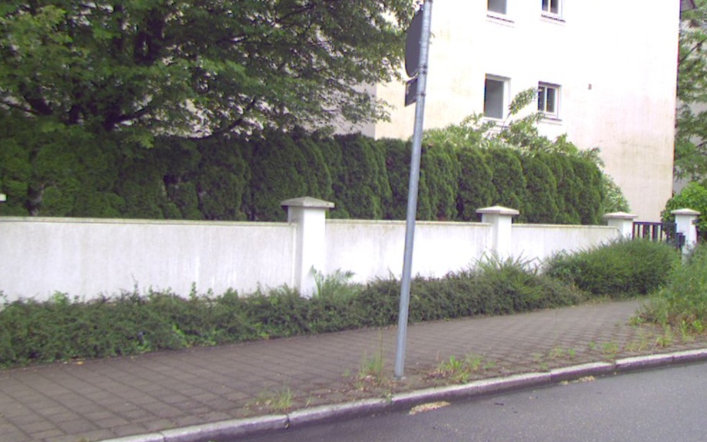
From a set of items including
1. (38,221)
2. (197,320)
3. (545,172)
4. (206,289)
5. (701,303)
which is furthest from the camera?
(545,172)

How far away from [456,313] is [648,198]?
49.9ft

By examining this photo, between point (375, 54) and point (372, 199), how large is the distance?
2012mm

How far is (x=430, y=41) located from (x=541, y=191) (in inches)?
291

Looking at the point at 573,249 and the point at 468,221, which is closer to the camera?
the point at 468,221

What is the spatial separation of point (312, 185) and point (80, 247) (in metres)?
3.22

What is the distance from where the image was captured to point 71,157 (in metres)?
8.25

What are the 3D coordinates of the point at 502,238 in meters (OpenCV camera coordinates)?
(2.40, 0.27, 12.24)

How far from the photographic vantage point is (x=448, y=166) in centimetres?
1217

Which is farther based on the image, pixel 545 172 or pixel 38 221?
pixel 545 172

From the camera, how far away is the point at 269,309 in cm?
872

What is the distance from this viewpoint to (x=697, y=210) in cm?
1662

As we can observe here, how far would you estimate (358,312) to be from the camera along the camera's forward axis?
30.2 ft

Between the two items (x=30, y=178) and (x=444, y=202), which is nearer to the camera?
(x=30, y=178)

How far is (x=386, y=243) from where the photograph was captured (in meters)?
10.7

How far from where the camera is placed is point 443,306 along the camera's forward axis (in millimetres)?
10190

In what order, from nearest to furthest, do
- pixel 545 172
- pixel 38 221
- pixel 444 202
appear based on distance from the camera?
pixel 38 221 → pixel 444 202 → pixel 545 172

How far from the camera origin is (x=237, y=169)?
30.8 ft

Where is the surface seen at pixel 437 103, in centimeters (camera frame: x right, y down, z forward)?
(206, -276, 1870)

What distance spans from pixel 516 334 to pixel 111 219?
4583 millimetres

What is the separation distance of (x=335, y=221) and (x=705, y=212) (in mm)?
10469

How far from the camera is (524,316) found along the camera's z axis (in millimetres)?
10296

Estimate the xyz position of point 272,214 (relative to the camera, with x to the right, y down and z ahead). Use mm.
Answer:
(-1023, -78, 9769)
